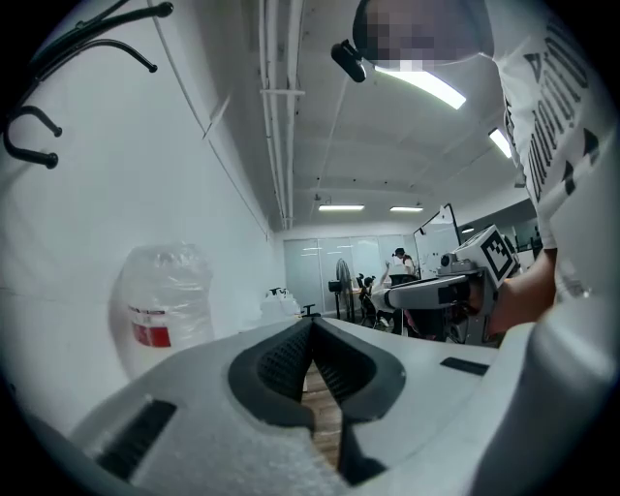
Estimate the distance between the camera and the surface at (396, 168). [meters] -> 3.21 m
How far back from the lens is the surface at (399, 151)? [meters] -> 2.64 m
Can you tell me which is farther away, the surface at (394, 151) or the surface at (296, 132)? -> The surface at (394, 151)
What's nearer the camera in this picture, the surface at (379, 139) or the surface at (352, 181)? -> The surface at (379, 139)
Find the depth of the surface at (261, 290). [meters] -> 2.25 m
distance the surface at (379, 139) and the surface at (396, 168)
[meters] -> 1.18 m
